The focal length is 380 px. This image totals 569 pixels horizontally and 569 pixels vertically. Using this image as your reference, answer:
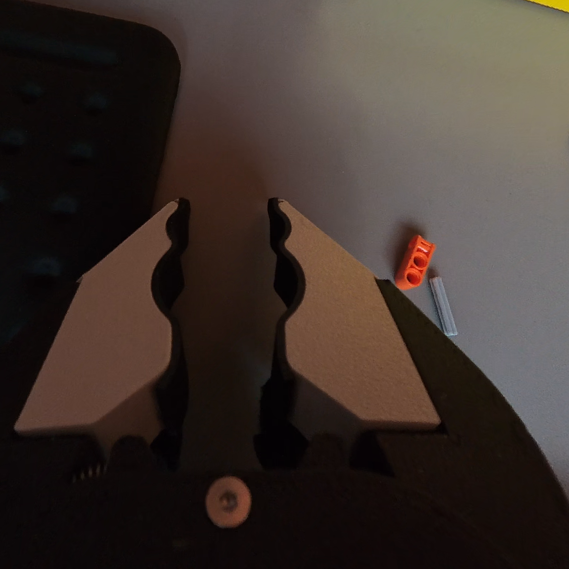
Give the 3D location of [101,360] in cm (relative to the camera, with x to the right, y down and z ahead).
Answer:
(-3.6, 1.4, 7.2)

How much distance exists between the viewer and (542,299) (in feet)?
0.603

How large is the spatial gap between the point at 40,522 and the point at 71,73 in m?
0.144

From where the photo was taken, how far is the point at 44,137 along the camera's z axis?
0.120 metres

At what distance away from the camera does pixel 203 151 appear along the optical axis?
15.5 centimetres

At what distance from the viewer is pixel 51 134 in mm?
120

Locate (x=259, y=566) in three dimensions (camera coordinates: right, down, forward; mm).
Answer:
(-4, 32, 50)

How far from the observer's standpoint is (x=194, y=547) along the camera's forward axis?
50 mm

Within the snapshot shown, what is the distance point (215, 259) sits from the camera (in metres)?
0.149

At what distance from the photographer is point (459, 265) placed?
0.177 m

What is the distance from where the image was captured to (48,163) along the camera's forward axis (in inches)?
4.66

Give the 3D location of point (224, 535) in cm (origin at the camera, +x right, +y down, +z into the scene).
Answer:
(-0.8, 3.0, 5.1)

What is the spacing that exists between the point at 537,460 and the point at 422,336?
0.026 metres

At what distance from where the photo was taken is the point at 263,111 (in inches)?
6.55
